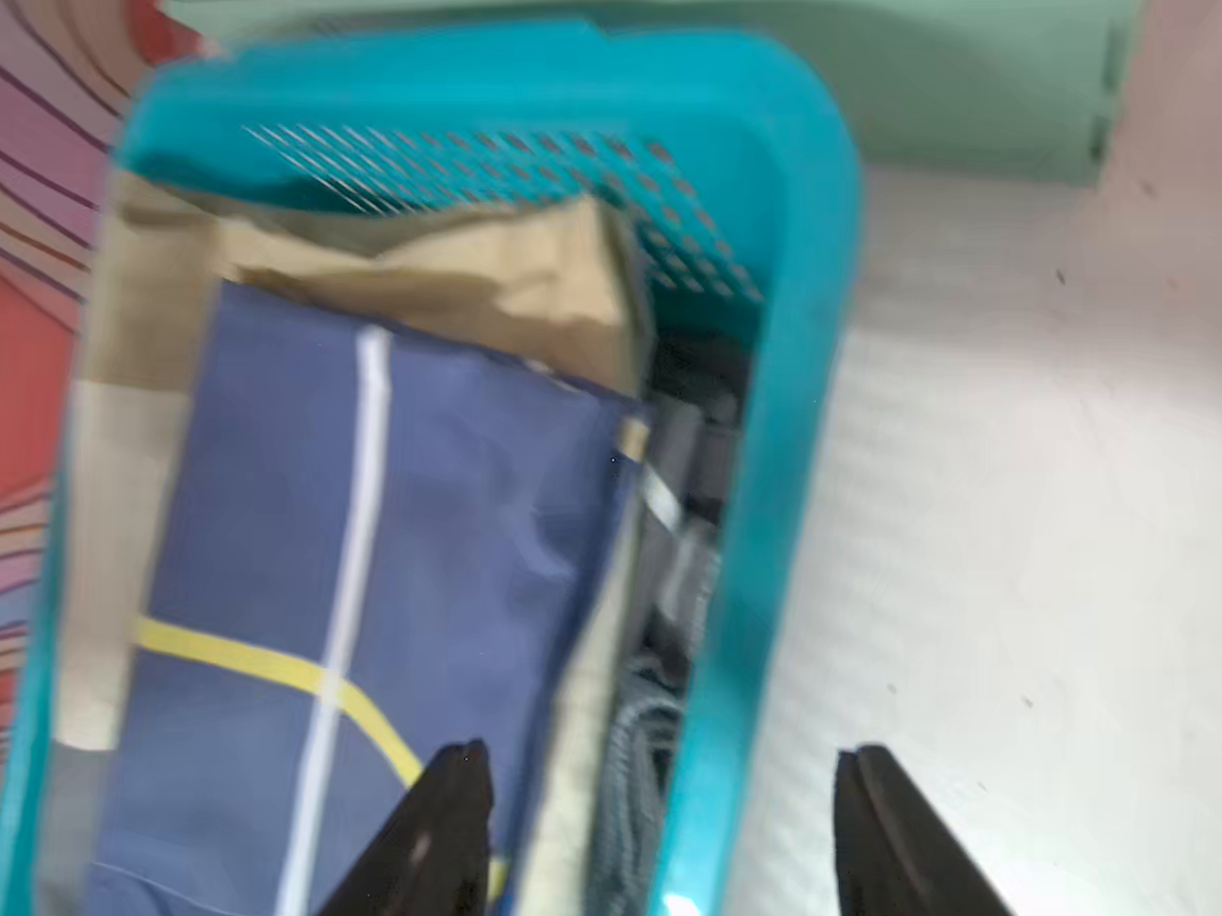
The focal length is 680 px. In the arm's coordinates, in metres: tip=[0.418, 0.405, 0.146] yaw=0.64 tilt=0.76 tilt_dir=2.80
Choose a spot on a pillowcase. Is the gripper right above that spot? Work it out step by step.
Pillowcase: pixel (366, 526)
Going straight down, the gripper lands at: (773, 722)
Offset right in the image ≈ -0.133 m
Offset up in the image ≈ 0.031 m
Image right, in the arm's axes = (cos(yaw), sin(yaw)) = (cos(0.64), sin(0.64)) = (0.802, 0.597)
Image up, in the arm's axes = (-sin(yaw), cos(yaw)) = (-0.597, 0.802)
Move = offset right × image right + offset up × image up = -0.133 × (0.802, 0.597) + 0.031 × (-0.597, 0.802) = (-0.125, -0.055) m
New position = tip + move = (0.418, 0.405) + (-0.125, -0.055) = (0.293, 0.350) m
Length of the move = √((-0.125)² + (-0.055)²) = 0.137 m
Lined up (within 0.02 m)? 0.137 ≥ 0.02, so no
